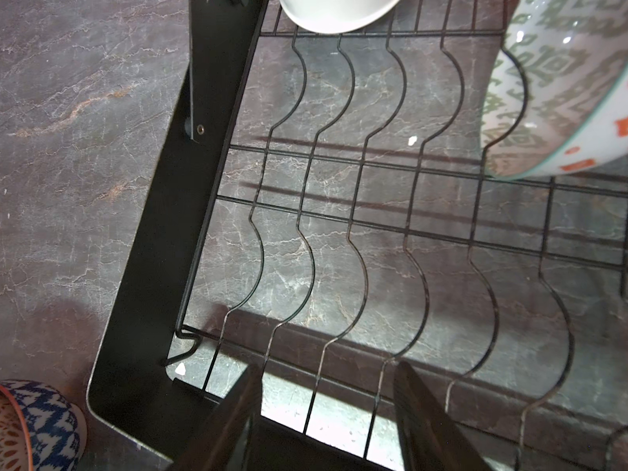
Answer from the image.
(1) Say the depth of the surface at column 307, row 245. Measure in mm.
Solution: Its depth is about 198 millimeters.
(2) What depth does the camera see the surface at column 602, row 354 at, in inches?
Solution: The depth is 5.6 inches.
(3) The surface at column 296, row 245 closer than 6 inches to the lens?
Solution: no
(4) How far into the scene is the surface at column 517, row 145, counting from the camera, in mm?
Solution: 148 millimeters, roughly.
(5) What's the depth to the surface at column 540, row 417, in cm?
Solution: Approximately 14.8 centimeters.
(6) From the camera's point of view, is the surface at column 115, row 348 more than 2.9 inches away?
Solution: yes
